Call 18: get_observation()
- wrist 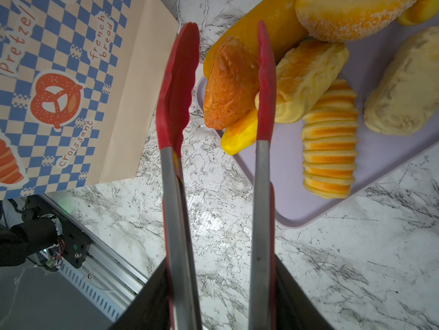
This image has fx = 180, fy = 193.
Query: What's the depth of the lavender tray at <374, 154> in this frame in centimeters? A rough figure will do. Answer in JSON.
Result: {"value_cm": 25}
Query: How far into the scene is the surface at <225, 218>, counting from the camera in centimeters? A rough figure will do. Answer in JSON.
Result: {"value_cm": 32}
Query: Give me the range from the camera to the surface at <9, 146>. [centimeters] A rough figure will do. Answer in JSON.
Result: {"value_cm": 18}
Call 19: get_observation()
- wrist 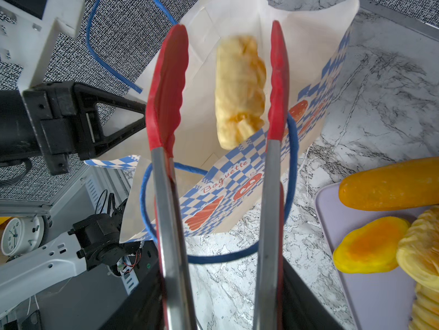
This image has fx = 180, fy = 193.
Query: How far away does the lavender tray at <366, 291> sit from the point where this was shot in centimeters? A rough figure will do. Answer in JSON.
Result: {"value_cm": 31}
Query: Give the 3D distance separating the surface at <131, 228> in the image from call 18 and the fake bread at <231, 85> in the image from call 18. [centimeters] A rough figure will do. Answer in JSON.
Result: {"value_cm": 33}
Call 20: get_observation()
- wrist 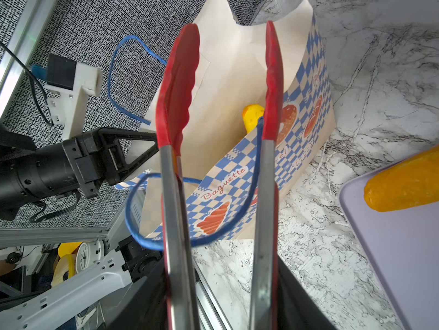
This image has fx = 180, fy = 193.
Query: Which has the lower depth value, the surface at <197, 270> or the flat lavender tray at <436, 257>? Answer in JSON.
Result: {"value": "flat lavender tray at <436, 257>"}
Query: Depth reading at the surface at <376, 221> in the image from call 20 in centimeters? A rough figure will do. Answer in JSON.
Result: {"value_cm": 30}
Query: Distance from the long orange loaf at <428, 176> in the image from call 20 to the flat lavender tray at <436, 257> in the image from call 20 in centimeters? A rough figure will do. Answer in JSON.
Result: {"value_cm": 11}
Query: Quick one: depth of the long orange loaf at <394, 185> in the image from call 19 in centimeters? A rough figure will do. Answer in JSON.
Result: {"value_cm": 28}
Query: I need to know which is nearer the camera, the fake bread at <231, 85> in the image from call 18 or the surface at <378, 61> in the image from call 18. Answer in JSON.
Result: {"value": "fake bread at <231, 85> in the image from call 18"}
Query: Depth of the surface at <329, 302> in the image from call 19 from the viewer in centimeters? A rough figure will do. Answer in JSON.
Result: {"value_cm": 32}
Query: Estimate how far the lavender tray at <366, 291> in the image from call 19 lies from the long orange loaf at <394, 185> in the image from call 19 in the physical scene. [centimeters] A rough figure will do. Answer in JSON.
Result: {"value_cm": 17}
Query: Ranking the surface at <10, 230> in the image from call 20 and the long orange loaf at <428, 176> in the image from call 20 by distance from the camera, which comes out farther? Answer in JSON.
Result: {"value": "surface at <10, 230> in the image from call 20"}
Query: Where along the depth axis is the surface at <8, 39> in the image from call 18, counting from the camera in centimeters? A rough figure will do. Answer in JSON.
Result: {"value_cm": 14}
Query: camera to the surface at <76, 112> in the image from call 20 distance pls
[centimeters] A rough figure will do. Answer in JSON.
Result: {"value_cm": 21}
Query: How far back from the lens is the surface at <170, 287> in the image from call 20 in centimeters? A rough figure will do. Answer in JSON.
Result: {"value_cm": 8}
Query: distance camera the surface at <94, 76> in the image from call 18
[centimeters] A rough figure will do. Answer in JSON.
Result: {"value_cm": 21}
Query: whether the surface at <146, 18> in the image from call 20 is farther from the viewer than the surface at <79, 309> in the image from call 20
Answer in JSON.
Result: {"value": true}
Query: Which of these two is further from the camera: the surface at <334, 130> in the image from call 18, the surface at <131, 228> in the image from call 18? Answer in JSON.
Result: {"value": "surface at <131, 228> in the image from call 18"}
